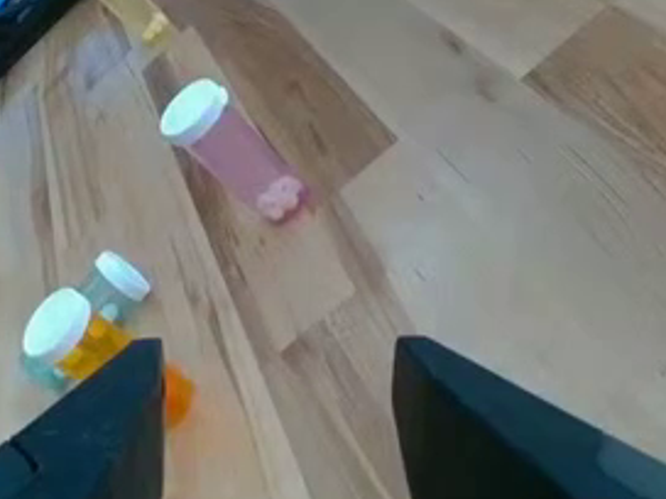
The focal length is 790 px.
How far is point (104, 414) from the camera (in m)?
0.080
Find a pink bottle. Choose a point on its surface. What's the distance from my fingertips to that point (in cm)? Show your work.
Where the fingertips would meet: pixel (294, 368), depth ~ 10.9 cm
Pink bottle: pixel (209, 125), depth ~ 28.4 cm
Ahead = object depth - fingertip depth = 28.4 - 10.9 = 17.5 cm
Right of the fingertips ~ -1.4 cm
Down from the fingertips ~ -5.7 cm
Straight-line distance = sqrt(ahead**2 + right**2 + down**2) = sqrt(17.5**2 + (-1.4)**2 + (-5.7)**2) = 18.5 cm
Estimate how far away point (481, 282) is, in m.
0.238
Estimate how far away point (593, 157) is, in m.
0.237
